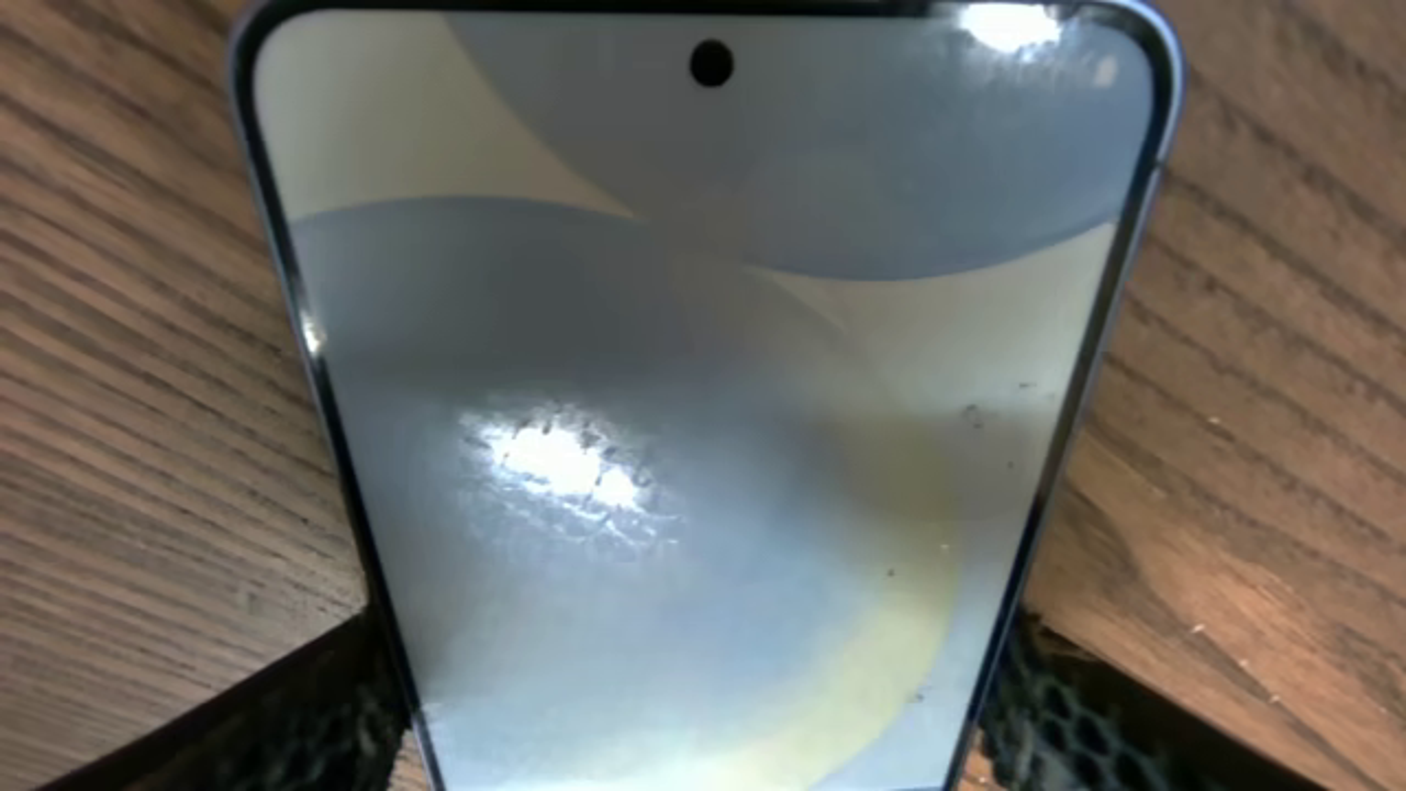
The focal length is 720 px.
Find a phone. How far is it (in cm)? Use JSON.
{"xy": [706, 242], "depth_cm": 6.3}
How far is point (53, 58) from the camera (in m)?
0.06
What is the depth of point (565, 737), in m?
0.10
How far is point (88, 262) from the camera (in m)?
0.07
